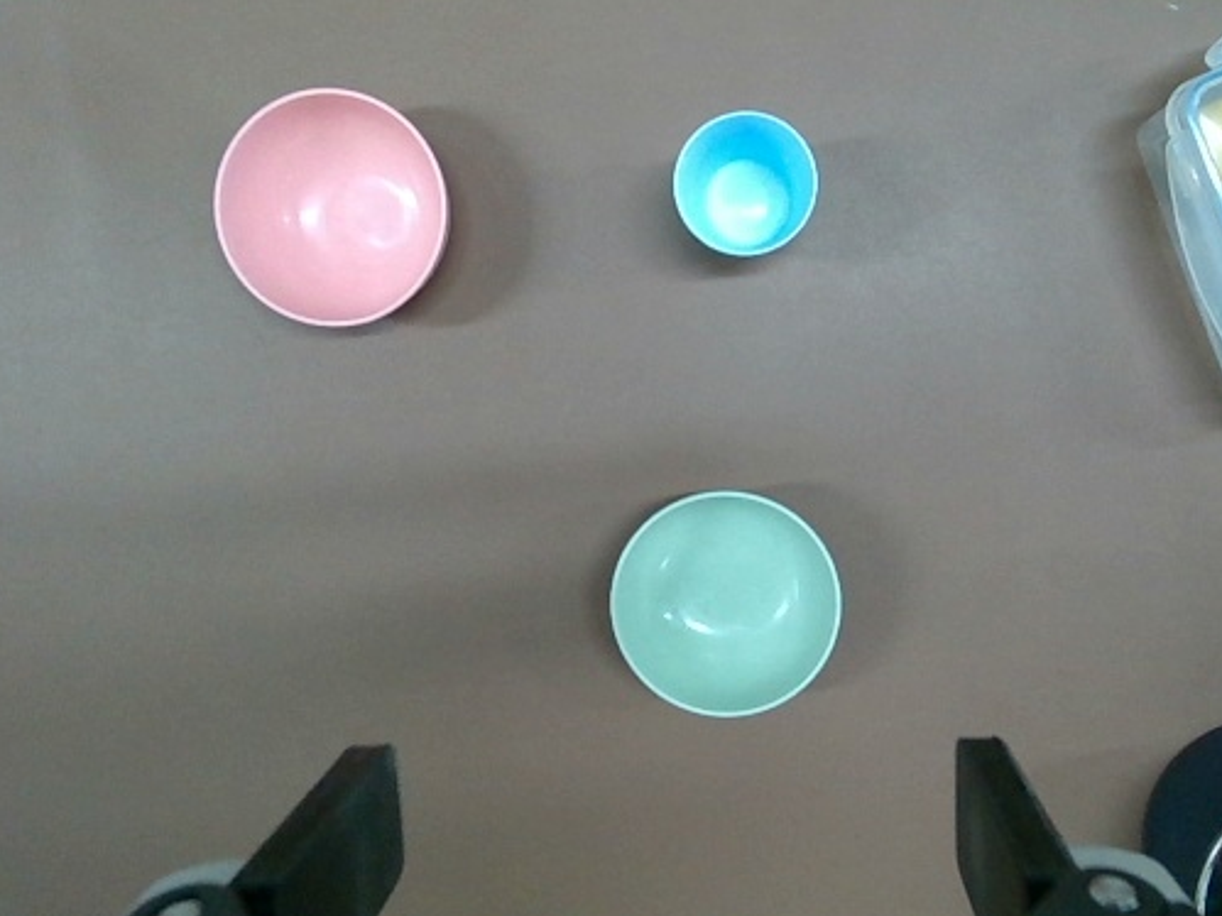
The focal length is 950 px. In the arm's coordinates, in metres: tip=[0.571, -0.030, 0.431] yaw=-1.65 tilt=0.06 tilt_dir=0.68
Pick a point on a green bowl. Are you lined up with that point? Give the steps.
Green bowl: at (726, 606)
Where the gripper would land: (750, 454)
Gap right in the picture ~ -0.016 m
Gap up in the picture ~ -0.095 m
Picture right, in the arm's axes = (cos(yaw), sin(yaw)) = (cos(-1.65), sin(-1.65)) = (-0.079, -0.997)
Picture up, in the arm's axes = (-sin(yaw), cos(yaw)) = (0.997, -0.079)
Move = gap right * picture right + gap up * picture up = -0.016 * (-0.079, -0.997) + (-0.095) * (0.997, -0.079) = (-0.093, 0.023) m
Goal = tip + move = (0.571, -0.030) + (-0.093, 0.023) = (0.478, -0.007) m
Length of the move = sqrt((-0.093)**2 + 0.023**2) = 0.096 m
Lined up (within 0.02 m)? 0.096 >= 0.02, so no
